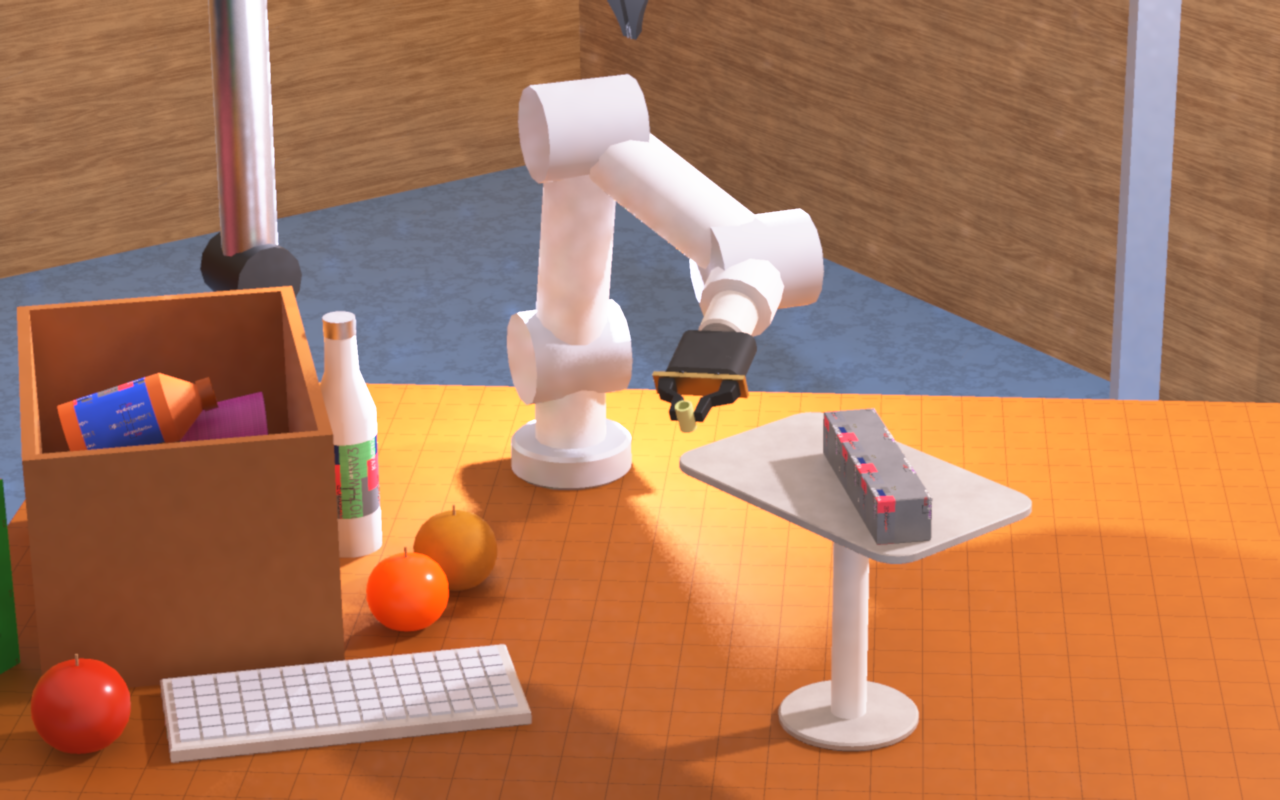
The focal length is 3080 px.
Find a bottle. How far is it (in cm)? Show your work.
Location: (136, 413)
Edge pixels: (66, 439), (213, 392)
Size in the image = √((213 - 66)² + (439 - 392)²) = 154 px
True size ≈ 14.0 cm
Distance = focal length × true size / size in the image = 3080 × 14.0 / 154 = 280.0 cm
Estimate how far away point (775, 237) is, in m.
2.888
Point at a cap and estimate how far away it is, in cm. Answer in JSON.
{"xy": [685, 416], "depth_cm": 275.0}
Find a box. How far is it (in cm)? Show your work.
Location: (877, 476)
Edge pixels: (847, 493), (906, 458)
Size in the image = √((906 - 847)² + (493 - 458)²) = 69 px
True size ≈ 5.5 cm
Distance = focal length × true size / size in the image = 3080 × 5.5 / 69 = 245.5 cm
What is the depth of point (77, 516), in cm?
259.4
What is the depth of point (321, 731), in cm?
255.4
